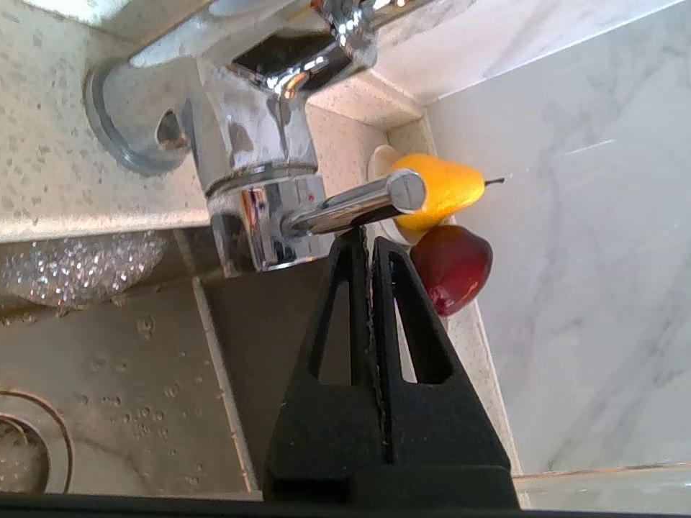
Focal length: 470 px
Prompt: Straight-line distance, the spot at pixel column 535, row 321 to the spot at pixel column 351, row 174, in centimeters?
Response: roughly 25.8cm

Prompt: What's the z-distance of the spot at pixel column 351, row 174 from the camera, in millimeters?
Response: roughly 417mm

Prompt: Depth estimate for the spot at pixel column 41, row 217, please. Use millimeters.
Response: roughly 155mm

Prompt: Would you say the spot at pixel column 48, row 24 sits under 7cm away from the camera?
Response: no

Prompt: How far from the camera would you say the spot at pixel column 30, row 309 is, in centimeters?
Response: roughly 36.3cm

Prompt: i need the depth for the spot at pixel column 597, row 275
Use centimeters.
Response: roughly 47.8cm

